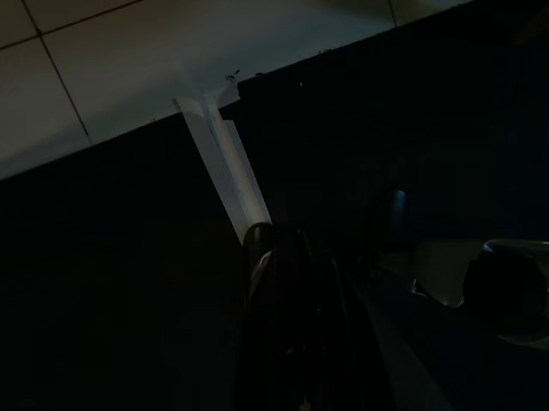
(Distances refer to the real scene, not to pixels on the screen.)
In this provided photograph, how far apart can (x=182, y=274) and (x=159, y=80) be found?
36.4cm

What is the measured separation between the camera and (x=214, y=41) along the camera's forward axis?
62.5cm

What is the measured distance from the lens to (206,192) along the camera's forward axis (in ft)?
2.160

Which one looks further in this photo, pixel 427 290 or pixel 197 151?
pixel 197 151

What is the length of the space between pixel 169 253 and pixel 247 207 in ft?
0.566

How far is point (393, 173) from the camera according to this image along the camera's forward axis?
27.67 inches

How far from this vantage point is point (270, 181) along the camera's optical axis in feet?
2.211

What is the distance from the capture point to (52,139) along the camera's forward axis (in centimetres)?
61.6

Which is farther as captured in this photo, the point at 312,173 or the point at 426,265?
the point at 312,173

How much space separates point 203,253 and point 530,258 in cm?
51.8

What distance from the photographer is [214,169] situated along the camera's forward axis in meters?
0.655

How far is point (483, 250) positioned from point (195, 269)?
1.615ft

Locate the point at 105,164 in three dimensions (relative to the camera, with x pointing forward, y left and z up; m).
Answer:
(0.629, 0.308, 0.073)

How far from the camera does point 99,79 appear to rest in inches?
24.10

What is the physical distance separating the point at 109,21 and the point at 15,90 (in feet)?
0.658

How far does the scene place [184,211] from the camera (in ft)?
2.158

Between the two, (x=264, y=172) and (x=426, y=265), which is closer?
(x=426, y=265)

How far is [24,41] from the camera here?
0.592m

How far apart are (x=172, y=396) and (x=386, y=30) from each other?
85.6 cm

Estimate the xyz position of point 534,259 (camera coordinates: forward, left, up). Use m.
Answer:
(0.328, -0.248, -0.052)

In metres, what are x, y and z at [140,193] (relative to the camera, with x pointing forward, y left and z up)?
(0.642, 0.250, 0.022)
